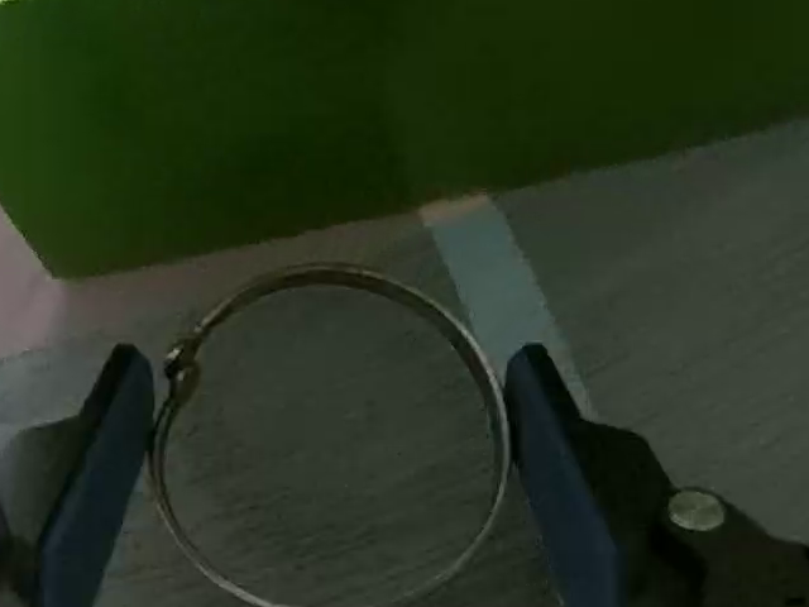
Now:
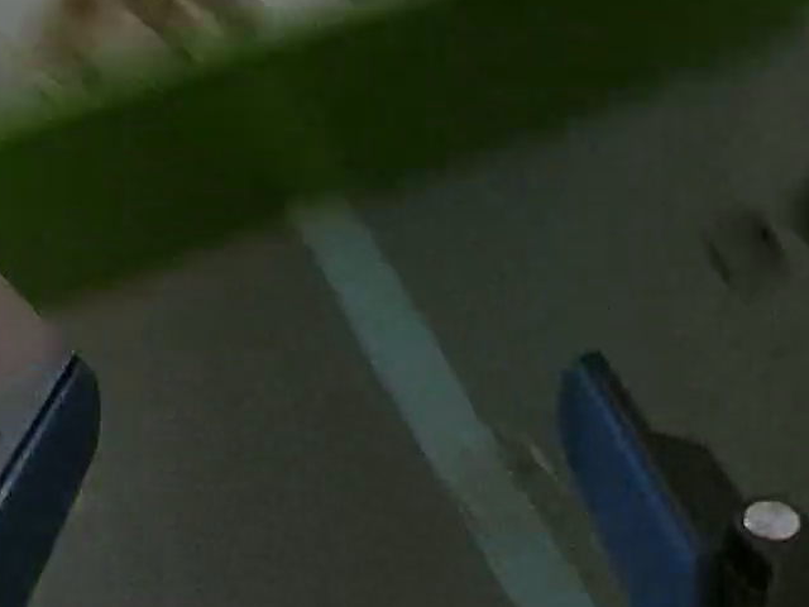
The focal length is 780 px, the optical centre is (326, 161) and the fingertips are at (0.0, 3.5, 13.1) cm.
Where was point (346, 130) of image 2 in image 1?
[475, 87]
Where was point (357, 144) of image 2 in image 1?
[487, 111]
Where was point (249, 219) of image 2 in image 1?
[348, 200]
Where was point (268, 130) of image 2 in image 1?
[379, 63]
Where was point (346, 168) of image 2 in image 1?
[472, 146]
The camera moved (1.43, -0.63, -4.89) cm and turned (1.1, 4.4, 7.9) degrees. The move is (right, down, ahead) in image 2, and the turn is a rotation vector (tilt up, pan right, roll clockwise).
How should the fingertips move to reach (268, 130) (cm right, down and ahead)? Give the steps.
Match in image 1: (379, 63)
Lens distortion: small
Without the rotation = (379, 63) rotated by (-1.1, -4.4, -7.9) degrees = (306, 76)
Shift in y = 76 - 130 = -54 px
Pixels from centre = 76 - 161 = -85 px
Depth = (focal length * move down - pixels from centre * move ahead) / shift = (780 * (-0.63) - (-85) * (-4.89)) / (-54) = (-491.4 - 415.65) / (-54) = -907.05 / (-54) = 16.8 cm
Right of the camera = (x - centre x) * depth / focal length = (268 - 326) * 16.8 / 780 = -1.2 cm
Down from the camera = (y - centre y) * depth / focal length = (130 - 161) * 16.8 / 780 = -0.7 cm
From the fingertips = (right, down, depth) - fingertips = (-1.2, -0.7, 16.8) - (0.0, 3.5, 13.1) = (-1.2, -4.2, 3.7) cm
Between the fingers? no
